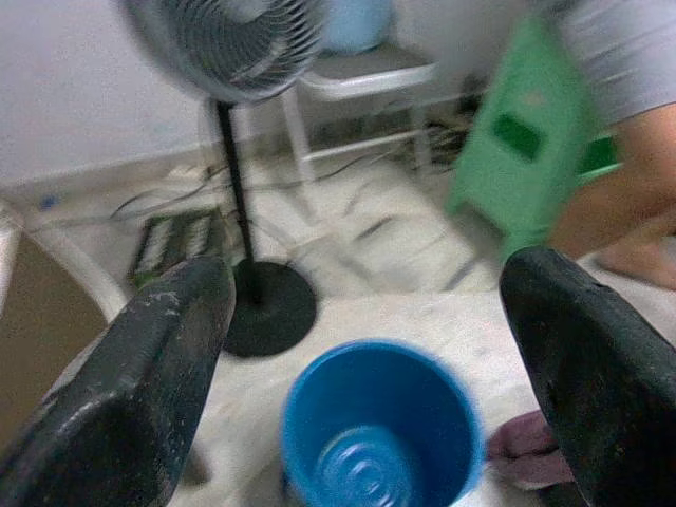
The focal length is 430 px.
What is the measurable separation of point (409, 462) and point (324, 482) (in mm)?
152

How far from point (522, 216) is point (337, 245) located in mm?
465

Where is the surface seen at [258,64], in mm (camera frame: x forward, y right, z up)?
(550, -107, 240)

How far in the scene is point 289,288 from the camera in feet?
3.308

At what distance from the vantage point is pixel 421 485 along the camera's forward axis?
719mm

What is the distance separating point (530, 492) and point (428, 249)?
592 mm

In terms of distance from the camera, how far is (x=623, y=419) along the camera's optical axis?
6.2 cm

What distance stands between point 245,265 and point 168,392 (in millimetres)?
845

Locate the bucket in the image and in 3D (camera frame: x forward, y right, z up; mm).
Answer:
(376, 438), at (793, 64, -343)

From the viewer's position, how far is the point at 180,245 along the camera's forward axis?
92.8 cm

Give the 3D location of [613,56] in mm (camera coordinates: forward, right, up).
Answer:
(697, 441, 319)

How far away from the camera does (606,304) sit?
0.233 ft

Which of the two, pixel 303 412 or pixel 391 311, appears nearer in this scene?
pixel 303 412

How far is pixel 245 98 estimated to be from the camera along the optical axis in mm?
551

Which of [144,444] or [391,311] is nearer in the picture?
[144,444]

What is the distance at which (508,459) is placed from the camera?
725 millimetres

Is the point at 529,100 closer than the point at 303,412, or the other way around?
the point at 303,412

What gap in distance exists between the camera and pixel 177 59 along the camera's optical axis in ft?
1.591
